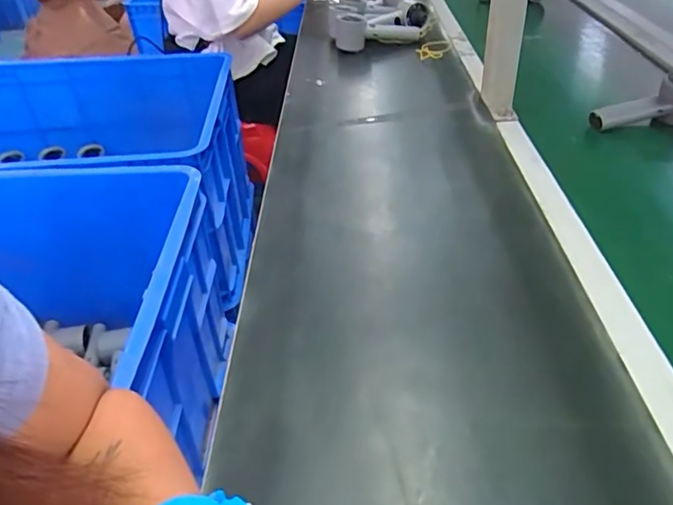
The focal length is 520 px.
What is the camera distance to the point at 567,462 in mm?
333

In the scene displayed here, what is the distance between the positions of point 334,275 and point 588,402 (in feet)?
0.82

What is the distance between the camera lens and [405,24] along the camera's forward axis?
101.3 cm

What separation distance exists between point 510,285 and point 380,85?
50.3 centimetres

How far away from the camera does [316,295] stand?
0.49 metres

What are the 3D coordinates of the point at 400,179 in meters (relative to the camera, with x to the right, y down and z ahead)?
(0.080, -0.090, 0.642)

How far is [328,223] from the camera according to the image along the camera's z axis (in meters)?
0.58

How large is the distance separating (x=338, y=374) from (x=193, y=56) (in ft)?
3.29

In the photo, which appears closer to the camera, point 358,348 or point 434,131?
point 358,348

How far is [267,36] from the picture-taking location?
137.6 cm

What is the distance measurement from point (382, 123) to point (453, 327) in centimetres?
40.0

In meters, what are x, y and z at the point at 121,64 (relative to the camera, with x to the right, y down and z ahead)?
(-0.485, -0.428, 1.231)

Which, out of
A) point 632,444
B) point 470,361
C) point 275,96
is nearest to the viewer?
point 632,444

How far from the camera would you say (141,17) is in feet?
5.02

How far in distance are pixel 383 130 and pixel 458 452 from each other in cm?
49.4

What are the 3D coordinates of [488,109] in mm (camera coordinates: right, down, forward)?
(214, -202, 720)

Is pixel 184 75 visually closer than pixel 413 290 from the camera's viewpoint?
No

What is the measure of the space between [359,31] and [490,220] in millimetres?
596

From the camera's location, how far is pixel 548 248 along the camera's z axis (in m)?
0.48

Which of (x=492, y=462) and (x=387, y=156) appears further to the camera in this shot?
(x=387, y=156)

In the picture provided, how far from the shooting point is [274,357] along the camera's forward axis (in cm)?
43.4

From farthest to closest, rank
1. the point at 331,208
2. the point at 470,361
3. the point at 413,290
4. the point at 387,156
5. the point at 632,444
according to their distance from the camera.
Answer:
the point at 387,156 → the point at 331,208 → the point at 413,290 → the point at 470,361 → the point at 632,444

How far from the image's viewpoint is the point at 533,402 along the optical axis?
0.37 m
